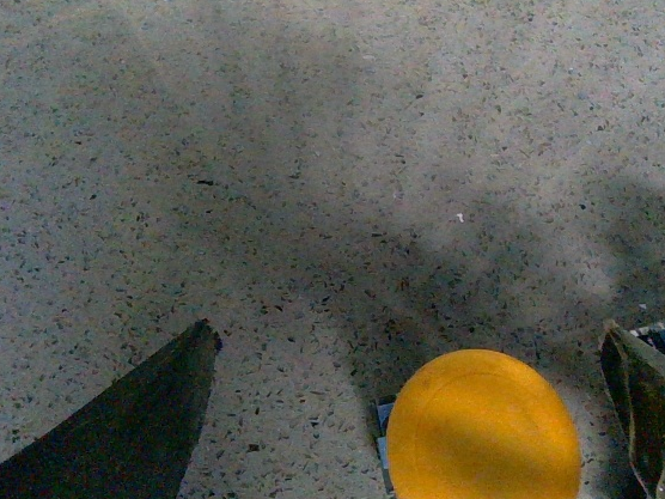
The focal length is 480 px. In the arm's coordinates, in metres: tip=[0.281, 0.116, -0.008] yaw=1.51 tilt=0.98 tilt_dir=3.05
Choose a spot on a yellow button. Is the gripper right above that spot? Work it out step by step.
Yellow button: pixel (483, 436)
Spot straight below the gripper: (374, 390)
Gap right in the image: about 0.013 m
Gap up in the image: about -0.020 m
Image right, in the arm's axes = (cos(yaw), sin(yaw)) = (cos(1.51), sin(1.51)) = (0.061, 0.998)
Image up, in the arm's axes = (-sin(yaw), cos(yaw)) = (-0.998, 0.061)
Move = gap right * image right + gap up * image up = 0.013 * (0.061, 0.998) + (-0.020) * (-0.998, 0.061) = (0.021, 0.012) m
Target = tip + move = (0.281, 0.116) + (0.021, 0.012) = (0.302, 0.128) m
Distance to move = sqrt(0.021^2 + 0.012^2) = 0.024 m
Lined up (within 0.02 m)? 0.024 >= 0.02, so no
